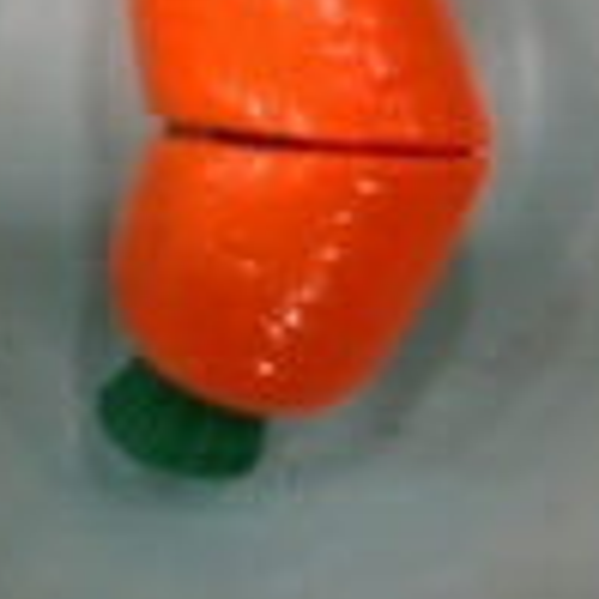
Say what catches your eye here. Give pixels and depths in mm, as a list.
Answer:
- pale teal bowl [553,529]: 108 mm
- orange toy carrot [293,196]: 84 mm

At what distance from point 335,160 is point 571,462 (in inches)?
2.08

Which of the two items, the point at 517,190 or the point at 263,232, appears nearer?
the point at 263,232

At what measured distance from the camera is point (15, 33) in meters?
0.115

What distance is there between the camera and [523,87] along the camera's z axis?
0.390 ft

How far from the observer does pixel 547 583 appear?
10.4 centimetres

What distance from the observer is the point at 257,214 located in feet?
0.278

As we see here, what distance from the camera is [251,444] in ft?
0.350

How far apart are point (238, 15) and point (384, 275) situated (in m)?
0.028

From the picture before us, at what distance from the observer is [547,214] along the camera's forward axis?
120 millimetres

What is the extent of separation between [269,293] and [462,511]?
46mm

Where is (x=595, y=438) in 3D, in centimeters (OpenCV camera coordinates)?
(3.6, 1.7, 11.2)

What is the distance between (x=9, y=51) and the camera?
11.5 cm

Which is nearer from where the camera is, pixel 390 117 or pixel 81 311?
pixel 390 117

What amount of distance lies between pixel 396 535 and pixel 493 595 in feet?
0.049

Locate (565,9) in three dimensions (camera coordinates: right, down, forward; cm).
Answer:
(3.3, -3.7, 11.7)

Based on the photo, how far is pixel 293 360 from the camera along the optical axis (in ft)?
0.300

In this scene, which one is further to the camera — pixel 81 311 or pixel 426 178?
pixel 81 311
